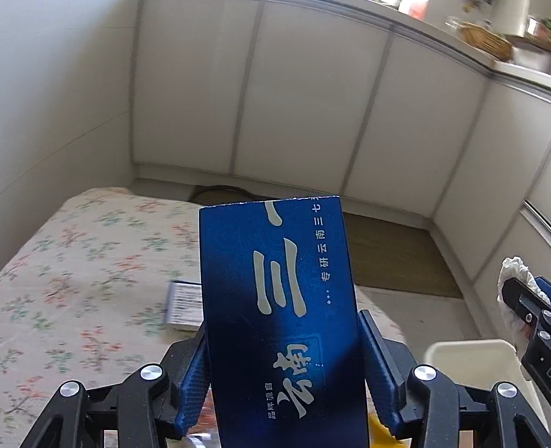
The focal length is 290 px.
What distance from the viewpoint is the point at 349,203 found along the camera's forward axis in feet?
3.48

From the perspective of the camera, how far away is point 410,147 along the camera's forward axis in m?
0.91

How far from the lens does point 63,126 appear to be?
0.55 meters

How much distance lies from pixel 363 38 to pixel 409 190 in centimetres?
57.1

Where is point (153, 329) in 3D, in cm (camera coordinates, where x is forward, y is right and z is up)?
(29.7, -14.1, -11.7)

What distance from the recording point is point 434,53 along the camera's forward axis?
714mm

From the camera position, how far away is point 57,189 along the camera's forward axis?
0.59m

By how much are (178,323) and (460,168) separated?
3.395 ft

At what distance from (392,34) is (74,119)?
36.43 inches

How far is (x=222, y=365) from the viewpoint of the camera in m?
0.09

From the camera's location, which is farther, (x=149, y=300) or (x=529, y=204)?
(x=529, y=204)

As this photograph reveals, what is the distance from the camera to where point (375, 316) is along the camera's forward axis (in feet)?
1.25

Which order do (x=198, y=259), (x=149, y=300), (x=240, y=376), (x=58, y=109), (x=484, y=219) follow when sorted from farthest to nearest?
1. (x=484, y=219)
2. (x=58, y=109)
3. (x=198, y=259)
4. (x=149, y=300)
5. (x=240, y=376)

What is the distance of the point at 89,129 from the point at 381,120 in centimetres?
88.8

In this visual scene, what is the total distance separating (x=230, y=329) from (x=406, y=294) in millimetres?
822

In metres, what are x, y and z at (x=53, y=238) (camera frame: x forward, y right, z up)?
(0.369, -0.358, -0.015)

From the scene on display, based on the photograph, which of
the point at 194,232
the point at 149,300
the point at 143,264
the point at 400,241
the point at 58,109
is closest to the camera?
the point at 149,300

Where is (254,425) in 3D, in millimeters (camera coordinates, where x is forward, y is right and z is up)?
(82, -8, -68)

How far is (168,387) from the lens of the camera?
0.227 ft

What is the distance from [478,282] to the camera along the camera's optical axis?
2.346ft

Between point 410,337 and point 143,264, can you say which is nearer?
point 143,264

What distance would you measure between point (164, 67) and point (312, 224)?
3.077 feet

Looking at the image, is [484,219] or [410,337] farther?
[484,219]
